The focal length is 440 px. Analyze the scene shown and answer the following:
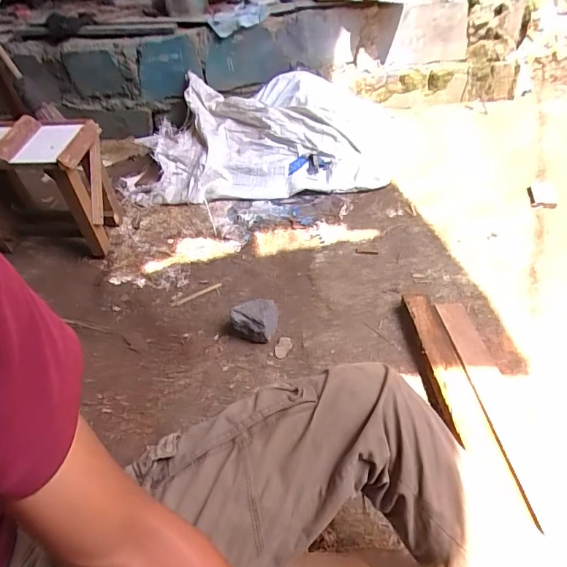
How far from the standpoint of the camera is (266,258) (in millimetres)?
1193

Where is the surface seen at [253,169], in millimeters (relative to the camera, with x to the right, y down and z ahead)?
(-97, -362, 1415)

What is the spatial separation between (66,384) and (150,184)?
121.5 centimetres

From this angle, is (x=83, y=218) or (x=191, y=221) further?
(x=191, y=221)

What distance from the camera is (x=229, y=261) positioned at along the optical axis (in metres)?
1.20

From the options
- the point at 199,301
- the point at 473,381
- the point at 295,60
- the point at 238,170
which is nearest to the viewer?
the point at 473,381

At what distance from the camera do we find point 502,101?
170.4 cm

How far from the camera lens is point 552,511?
718mm

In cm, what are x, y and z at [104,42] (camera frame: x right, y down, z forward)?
(-60.7, -82.0, 151.1)

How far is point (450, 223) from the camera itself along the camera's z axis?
1219 mm

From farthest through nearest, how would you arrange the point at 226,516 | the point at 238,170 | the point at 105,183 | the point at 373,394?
1. the point at 238,170
2. the point at 105,183
3. the point at 373,394
4. the point at 226,516

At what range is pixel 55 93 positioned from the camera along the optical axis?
1.67 m

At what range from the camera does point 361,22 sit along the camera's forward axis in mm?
1500

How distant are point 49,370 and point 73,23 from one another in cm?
174.7

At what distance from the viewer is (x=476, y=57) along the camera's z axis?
5.370 ft

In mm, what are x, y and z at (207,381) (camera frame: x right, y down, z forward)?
(-163, 209, 951)

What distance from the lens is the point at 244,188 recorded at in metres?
1.40

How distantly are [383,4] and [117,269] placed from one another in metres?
1.27

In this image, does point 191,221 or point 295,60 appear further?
point 295,60

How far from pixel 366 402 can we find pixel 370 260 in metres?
0.70

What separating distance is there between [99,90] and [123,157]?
24.4cm

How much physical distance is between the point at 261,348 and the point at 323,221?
0.44 meters
